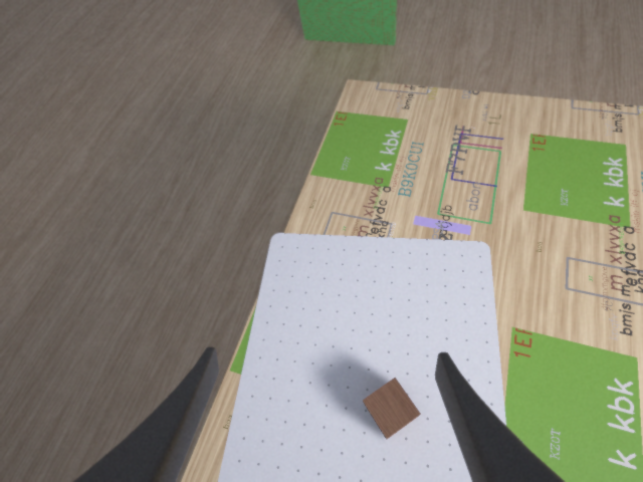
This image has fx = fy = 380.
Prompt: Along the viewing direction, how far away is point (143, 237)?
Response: 156 centimetres

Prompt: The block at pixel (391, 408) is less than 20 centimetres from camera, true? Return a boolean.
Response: False

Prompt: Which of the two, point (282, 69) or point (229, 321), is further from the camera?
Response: Point (282, 69)

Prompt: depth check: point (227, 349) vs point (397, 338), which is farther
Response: Point (227, 349)

